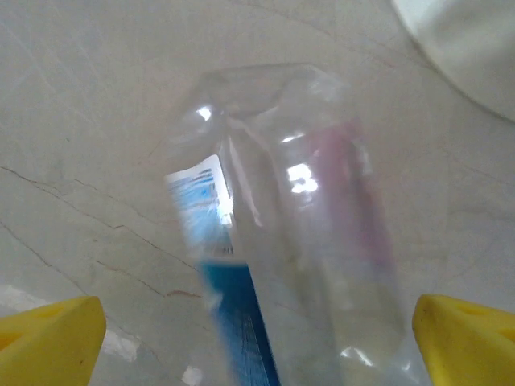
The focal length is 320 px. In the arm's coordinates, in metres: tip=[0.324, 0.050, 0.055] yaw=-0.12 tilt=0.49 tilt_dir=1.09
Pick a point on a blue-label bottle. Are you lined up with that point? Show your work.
Blue-label bottle: at (282, 241)
Spot straight below the gripper: (258, 313)
Error right in the image ~ 0.019 m
Error up in the image ~ 0.014 m
Image right, in the arm's axes = (cos(yaw), sin(yaw)) = (cos(-0.12), sin(-0.12)) = (0.993, -0.120)
Image up, in the arm's axes = (-sin(yaw), cos(yaw)) = (0.120, 0.993)
Move = error right * image right + error up * image up = 0.019 * (0.993, -0.120) + 0.014 * (0.120, 0.993) = (0.021, 0.012) m
Goal = tip + move = (0.324, 0.050) + (0.021, 0.012) = (0.345, 0.062) m
Length of the move = sqrt(0.021**2 + 0.012**2) = 0.024 m
Lined up (within 0.02 m)? 0.024 >= 0.02, so no
